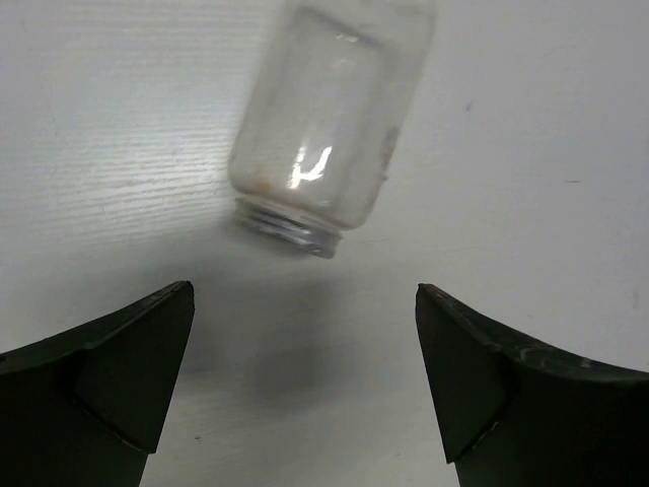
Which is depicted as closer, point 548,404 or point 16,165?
point 548,404

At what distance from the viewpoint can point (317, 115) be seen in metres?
0.22

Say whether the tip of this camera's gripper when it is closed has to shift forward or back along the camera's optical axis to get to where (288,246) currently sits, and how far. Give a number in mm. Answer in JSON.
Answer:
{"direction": "forward", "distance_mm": 79}

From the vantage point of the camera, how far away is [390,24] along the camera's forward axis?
0.754 feet

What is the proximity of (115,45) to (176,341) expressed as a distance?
0.15 metres

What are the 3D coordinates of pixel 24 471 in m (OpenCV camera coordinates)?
(-0.052, 0.040, 0.071)

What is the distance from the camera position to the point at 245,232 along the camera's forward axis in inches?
8.71

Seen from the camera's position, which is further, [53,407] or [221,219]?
[221,219]

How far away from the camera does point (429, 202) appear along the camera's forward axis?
24.7 cm

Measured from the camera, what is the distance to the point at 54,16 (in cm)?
18.8

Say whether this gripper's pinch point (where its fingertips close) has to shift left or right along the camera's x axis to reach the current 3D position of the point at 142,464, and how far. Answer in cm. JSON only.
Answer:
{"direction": "left", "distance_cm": 4.3}

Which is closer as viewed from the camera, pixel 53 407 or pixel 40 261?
pixel 53 407

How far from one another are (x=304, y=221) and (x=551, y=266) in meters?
0.18

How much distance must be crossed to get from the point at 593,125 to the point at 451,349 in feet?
0.83

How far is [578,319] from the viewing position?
0.29 metres

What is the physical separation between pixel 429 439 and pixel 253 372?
0.425 ft

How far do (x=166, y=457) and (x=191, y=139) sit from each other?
0.578ft

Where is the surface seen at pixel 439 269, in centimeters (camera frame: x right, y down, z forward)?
(7.8, 1.4, 25.3)

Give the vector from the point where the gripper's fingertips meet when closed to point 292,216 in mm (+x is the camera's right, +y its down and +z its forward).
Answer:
(-8, -34, 77)

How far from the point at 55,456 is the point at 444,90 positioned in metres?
0.25

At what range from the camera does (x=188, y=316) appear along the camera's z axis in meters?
0.15

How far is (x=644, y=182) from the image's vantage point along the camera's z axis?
0.29m

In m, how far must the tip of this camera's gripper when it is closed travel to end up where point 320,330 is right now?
0.09

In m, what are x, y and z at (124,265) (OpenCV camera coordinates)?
(-0.101, 0.009, 0.207)

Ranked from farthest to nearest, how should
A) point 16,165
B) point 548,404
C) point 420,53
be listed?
point 420,53
point 16,165
point 548,404

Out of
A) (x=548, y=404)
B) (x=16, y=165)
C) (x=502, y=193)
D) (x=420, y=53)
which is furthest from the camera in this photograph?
(x=502, y=193)

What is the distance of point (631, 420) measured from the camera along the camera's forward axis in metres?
0.05
